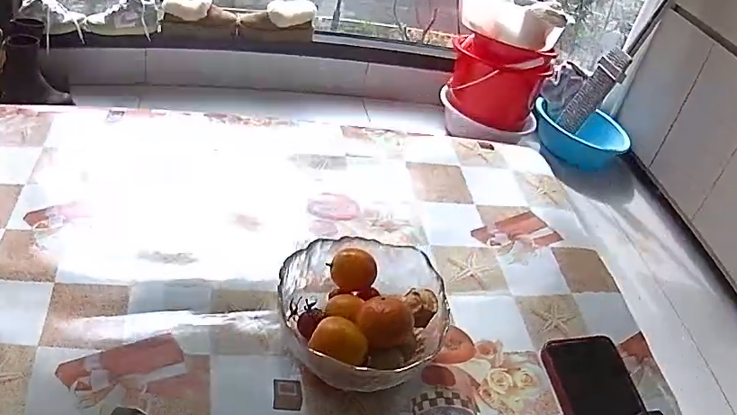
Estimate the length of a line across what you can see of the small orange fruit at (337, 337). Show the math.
Real size ≈ 3.6 cm
Edges: (315, 329), (367, 349)
Size in the image = √((367 - 315)² + (349 - 329)²) = 56 px
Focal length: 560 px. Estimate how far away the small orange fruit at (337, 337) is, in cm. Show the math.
Distance = focal length × real size / size in the image = 560 × 3.6 / 56 = 36.0 cm
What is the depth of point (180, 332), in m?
0.389
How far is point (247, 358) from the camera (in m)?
0.387
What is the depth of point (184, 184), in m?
0.506
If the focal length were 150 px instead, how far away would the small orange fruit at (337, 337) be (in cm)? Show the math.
Distance = focal length × real size / size in the image = 150 × 3.6 / 56 = 9.6 cm
